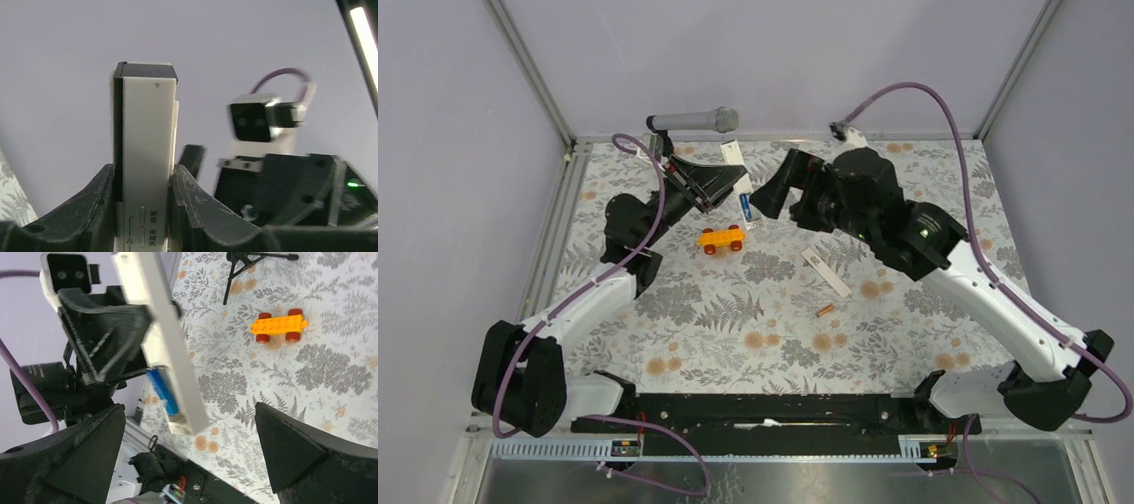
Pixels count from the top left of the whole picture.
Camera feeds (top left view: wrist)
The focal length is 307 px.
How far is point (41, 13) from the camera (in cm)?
77.2
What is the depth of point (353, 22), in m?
2.17
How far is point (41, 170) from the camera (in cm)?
82.0
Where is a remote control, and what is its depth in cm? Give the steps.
Position in the image: (147, 136)
Edges: (114, 181), (169, 181)
Apparent size = 169 − 114 = 55 px
Physical size ≈ 2.1 cm
Distance from the camera = focal length × physical size ÷ apparent size = 307 × 2.1 ÷ 55 = 11.7 cm
